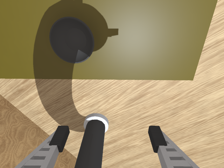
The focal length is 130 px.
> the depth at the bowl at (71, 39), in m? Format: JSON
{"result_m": 0.349}
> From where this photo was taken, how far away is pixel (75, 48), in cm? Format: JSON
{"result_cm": 35.8}
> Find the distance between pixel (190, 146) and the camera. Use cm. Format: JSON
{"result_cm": 52.7}
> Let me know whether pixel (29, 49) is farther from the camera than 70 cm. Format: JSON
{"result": false}
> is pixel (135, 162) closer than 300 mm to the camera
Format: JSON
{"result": false}
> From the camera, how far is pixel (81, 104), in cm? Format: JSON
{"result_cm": 45.1}
